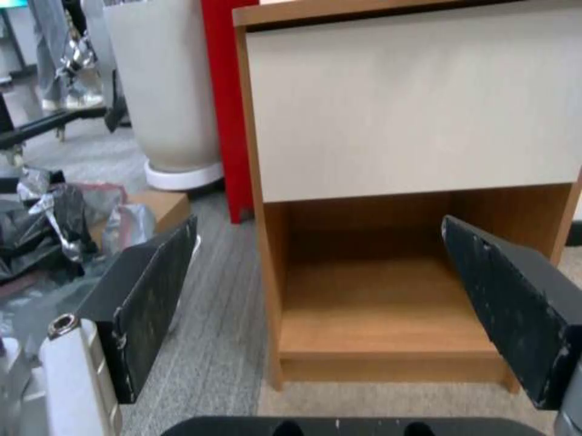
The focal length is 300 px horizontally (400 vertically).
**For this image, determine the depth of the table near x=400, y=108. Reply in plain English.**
Approximately 32.4 centimeters.

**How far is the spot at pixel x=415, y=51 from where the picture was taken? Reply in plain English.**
It's roughly 30.1 centimeters from the lens.

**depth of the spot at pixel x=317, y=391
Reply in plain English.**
I'd estimate 51.5 centimeters.

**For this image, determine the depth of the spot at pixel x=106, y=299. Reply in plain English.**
Roughly 7.9 centimeters.

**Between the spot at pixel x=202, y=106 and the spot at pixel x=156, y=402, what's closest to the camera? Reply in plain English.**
Going with the spot at pixel x=156, y=402.

